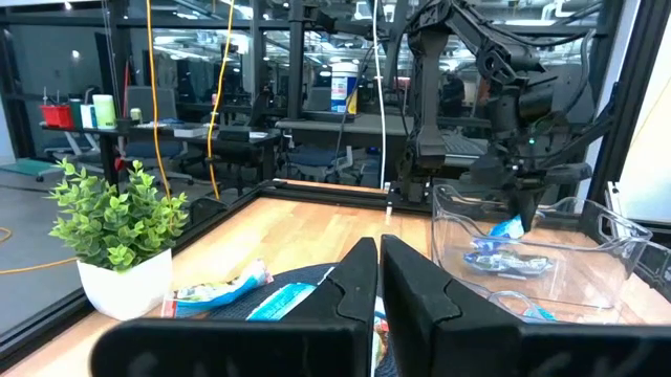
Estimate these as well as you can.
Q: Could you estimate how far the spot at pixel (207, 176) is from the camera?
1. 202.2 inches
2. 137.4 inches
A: 2
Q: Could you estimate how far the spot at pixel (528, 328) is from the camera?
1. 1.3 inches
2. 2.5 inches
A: 1
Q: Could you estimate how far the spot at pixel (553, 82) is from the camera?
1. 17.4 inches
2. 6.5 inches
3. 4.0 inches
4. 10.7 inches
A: 1
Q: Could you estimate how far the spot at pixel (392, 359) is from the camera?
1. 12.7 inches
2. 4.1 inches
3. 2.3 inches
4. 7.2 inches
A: 1
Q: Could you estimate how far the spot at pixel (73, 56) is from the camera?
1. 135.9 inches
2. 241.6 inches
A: 1
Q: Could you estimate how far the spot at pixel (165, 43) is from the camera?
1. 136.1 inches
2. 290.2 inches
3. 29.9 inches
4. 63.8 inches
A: 1
